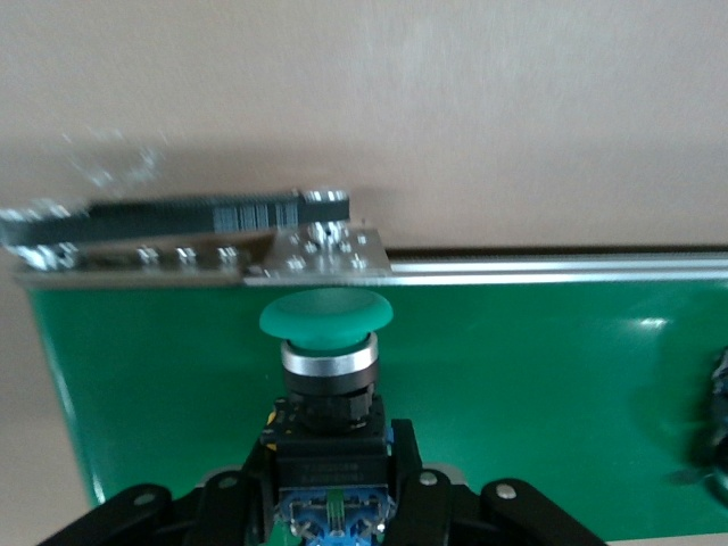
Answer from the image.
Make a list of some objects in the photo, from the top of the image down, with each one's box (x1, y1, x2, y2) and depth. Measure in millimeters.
- black plastic part: [0, 192, 349, 247]; 170 mm
- metal bracket: [246, 225, 391, 286]; 181 mm
- black plastic part: [289, 384, 374, 435]; 125 mm
- black plastic part: [260, 396, 388, 490]; 124 mm

